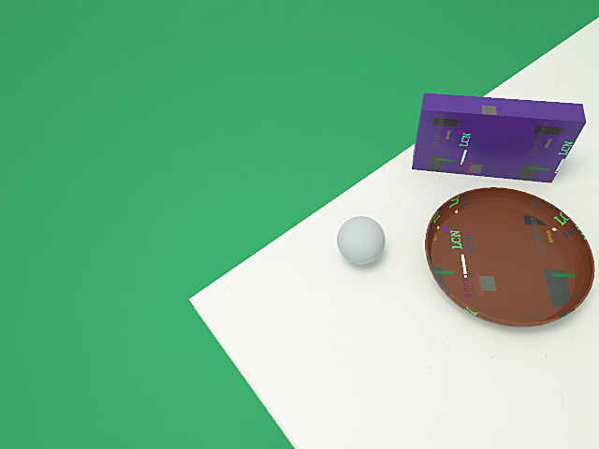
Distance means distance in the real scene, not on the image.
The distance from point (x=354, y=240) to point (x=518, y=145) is 18.1 cm.
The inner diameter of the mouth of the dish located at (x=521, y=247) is 13.4 cm.
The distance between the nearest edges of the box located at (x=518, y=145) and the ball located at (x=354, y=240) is 9.4 cm.
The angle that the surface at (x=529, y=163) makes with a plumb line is 0 deg.
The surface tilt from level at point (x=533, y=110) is 0 deg.
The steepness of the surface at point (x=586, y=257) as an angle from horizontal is 76 deg.
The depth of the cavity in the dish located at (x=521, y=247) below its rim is 1.8 cm.
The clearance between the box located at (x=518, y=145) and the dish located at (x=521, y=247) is 2.9 cm.
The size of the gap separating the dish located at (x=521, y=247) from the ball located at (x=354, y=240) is 3.5 cm.
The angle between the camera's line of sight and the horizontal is 55 deg.
